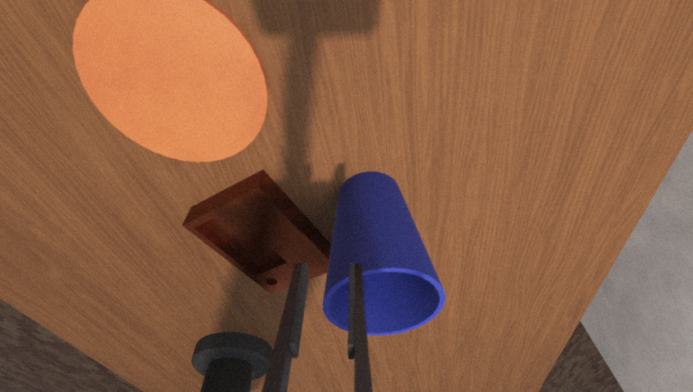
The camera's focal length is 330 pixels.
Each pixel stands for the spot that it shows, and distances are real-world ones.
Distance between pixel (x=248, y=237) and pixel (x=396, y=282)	11.9 cm
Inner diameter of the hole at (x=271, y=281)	1.0 cm
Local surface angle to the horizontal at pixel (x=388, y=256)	84 deg
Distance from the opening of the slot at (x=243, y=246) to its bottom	0.9 cm
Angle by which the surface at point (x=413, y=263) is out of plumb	6 deg
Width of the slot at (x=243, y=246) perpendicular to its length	3.3 cm
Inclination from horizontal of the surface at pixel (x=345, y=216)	84 deg
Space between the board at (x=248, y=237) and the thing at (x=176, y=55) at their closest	2.1 cm
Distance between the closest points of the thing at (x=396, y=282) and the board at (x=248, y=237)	2.7 cm
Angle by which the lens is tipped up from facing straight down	40 deg
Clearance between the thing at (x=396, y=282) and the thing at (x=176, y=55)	6.8 cm
